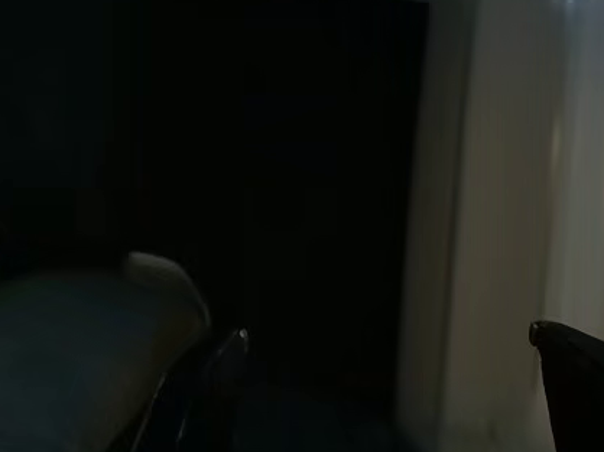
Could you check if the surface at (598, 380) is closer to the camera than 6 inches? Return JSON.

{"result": true}

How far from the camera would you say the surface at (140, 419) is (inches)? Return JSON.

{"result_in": 3.2}

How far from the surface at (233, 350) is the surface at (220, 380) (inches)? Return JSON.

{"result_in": 0.3}

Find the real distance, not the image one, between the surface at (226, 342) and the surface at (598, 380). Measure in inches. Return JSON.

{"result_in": 2.3}

